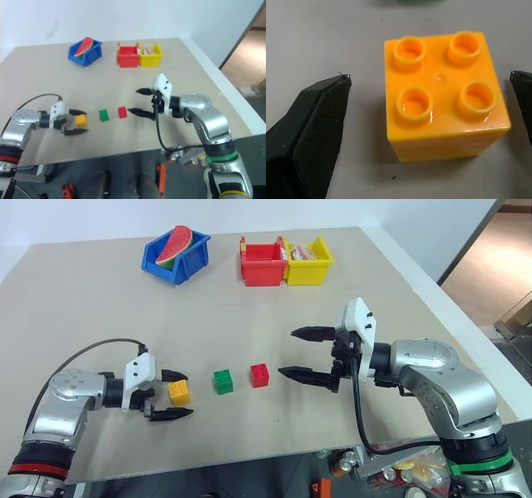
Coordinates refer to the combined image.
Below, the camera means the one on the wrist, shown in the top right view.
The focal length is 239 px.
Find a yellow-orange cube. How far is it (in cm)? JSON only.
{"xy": [443, 95], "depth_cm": 7.5}
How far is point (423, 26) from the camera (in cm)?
12.6
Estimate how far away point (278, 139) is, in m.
0.059
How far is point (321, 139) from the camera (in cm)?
7.0
